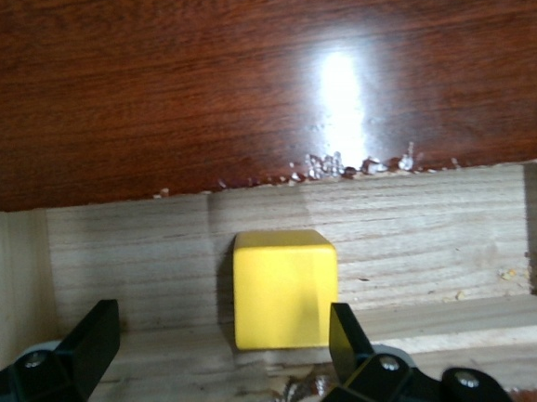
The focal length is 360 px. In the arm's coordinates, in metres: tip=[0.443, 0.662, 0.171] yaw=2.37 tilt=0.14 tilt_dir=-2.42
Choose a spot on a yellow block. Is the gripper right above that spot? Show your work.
Yellow block: at (285, 287)
Spot straight below the gripper: (228, 307)
Offset right in the image ≈ 0.027 m
Offset up in the image ≈ 0.010 m
Image right, in the arm's axes = (cos(yaw), sin(yaw)) = (cos(2.37), sin(2.37)) = (-0.717, 0.697)
Image up, in the arm's axes = (-sin(yaw), cos(yaw)) = (-0.697, -0.717)
Move = offset right · image right + offset up · image up = 0.027 · (-0.717, 0.697) + 0.010 · (-0.697, -0.717) = (-0.026, 0.012) m
New position = tip + move = (0.443, 0.662) + (-0.026, 0.012) = (0.417, 0.674) m
Length of the move = √((-0.026)² + 0.012²) = 0.029 m
Lined up (within 0.02 m)? 0.029 ≥ 0.02, so no
